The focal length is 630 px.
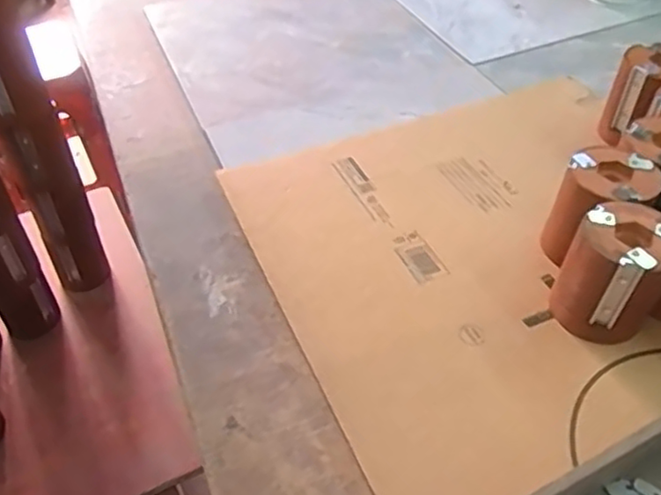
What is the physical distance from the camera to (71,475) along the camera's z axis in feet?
2.387

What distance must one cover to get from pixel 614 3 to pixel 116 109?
30.65 inches

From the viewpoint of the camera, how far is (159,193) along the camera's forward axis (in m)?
0.742

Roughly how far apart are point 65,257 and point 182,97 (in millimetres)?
293

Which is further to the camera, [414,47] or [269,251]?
[414,47]

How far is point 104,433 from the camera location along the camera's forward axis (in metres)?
0.770

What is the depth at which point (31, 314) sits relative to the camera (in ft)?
2.849

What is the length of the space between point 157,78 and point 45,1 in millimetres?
1988

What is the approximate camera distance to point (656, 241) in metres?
0.540

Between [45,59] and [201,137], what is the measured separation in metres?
0.709

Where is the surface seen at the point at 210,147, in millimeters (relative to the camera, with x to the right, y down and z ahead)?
(-153, -128, 793)

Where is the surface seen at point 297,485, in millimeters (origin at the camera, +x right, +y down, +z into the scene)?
(-27, 190, 499)

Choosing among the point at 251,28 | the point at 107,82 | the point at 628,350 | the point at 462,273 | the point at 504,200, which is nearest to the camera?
the point at 628,350

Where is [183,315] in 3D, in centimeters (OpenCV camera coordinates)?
(-14.7, 6.8, 61.8)

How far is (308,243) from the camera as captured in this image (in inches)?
25.82

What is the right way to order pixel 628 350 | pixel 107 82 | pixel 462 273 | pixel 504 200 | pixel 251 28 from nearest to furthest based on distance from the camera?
pixel 628 350, pixel 462 273, pixel 504 200, pixel 107 82, pixel 251 28

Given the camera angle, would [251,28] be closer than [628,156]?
No

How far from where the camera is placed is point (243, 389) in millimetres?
557

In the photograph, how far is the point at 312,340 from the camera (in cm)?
57.7

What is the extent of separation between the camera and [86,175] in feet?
6.050

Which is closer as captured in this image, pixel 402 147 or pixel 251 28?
pixel 402 147

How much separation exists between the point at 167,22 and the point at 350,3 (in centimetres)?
30.4

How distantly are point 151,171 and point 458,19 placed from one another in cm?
56.0
